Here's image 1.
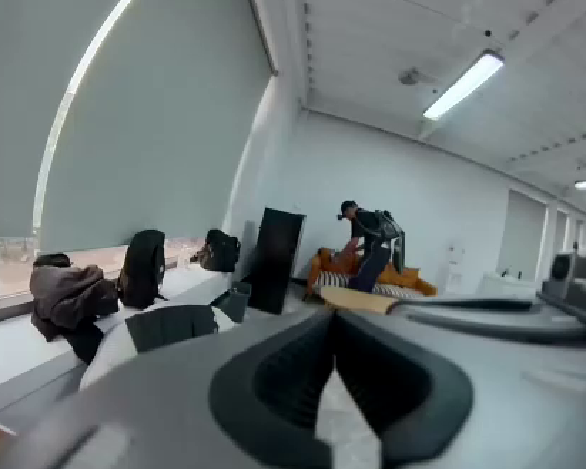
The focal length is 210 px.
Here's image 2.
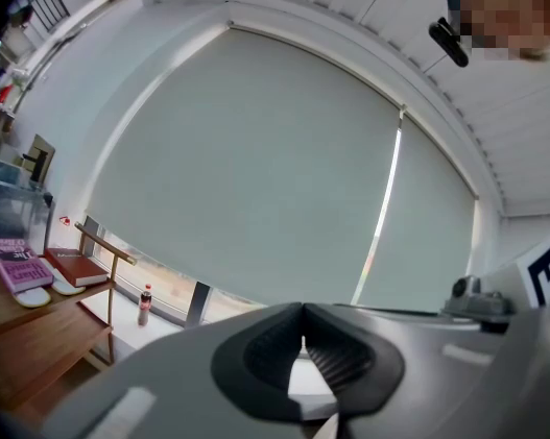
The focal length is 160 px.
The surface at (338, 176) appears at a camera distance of 0.86 meters.
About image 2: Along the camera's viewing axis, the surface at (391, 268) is 0.86 meters out.
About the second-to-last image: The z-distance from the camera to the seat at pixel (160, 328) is 0.90 meters.
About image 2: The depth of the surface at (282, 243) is 0.79 meters.
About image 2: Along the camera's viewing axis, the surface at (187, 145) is 0.77 meters out.
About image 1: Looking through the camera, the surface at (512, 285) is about 2.45 meters away.
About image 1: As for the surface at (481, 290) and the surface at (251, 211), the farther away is the surface at (481, 290).
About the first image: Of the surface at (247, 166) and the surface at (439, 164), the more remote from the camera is the surface at (439, 164).
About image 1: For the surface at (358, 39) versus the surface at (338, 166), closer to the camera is the surface at (358, 39).
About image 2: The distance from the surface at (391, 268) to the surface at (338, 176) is 0.72 meters.
